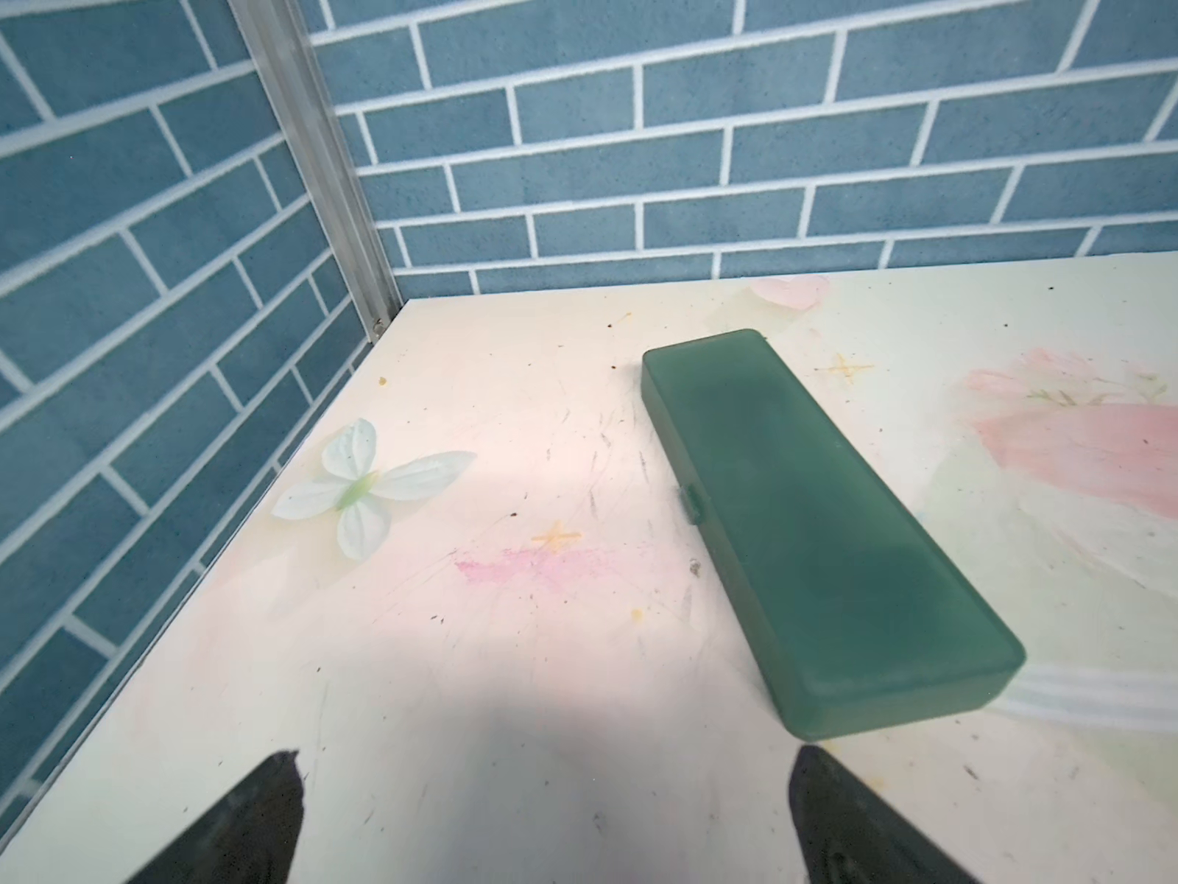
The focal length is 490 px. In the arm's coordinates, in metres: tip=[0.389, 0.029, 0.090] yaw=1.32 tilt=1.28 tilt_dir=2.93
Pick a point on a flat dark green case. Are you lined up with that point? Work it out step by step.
Flat dark green case: pixel (816, 527)
Spot straight below the gripper: (576, 863)
Gap right in the picture ≈ 0.099 m
Gap up in the picture ≈ 0.088 m
Picture right, in the arm's axes = (cos(yaw), sin(yaw)) = (cos(1.32), sin(1.32)) = (0.248, 0.969)
Picture up, in the arm's axes = (-sin(yaw), cos(yaw)) = (-0.969, 0.248)
Move = gap right * picture right + gap up * picture up = 0.099 * (0.248, 0.969) + 0.088 * (-0.969, 0.248) = (-0.061, 0.118) m
Goal = tip + move = (0.389, 0.029) + (-0.061, 0.118) = (0.328, 0.147) m
Distance to move = sqrt((-0.061)^2 + 0.118^2) = 0.133 m
Lined up (within 0.02 m)? 0.133 >= 0.02, so no
